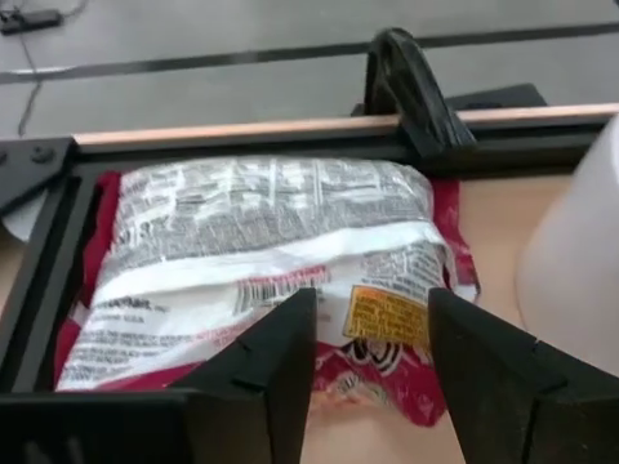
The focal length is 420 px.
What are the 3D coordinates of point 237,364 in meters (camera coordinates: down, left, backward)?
(0.021, 0.011, -0.066)

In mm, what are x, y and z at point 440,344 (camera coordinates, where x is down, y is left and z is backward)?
(26, -30, -93)

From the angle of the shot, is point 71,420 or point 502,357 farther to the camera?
point 502,357

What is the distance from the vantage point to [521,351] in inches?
2.66

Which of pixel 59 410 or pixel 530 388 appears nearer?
pixel 59 410

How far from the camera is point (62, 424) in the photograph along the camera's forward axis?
36 mm

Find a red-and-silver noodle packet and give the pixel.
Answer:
(266, 232)

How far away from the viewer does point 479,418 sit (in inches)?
2.95

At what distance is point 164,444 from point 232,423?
1.1 centimetres

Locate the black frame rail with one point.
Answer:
[40, 286]

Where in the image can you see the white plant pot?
[600,245]

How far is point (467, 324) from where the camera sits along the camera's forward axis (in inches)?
3.17

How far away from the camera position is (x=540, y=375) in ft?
0.196

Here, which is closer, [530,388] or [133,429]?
[133,429]

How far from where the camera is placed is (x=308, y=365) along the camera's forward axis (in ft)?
0.294

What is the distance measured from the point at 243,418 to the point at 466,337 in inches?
1.92

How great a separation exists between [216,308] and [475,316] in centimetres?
8.3

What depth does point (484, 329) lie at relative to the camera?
0.253 feet

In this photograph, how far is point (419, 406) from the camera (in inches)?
4.98
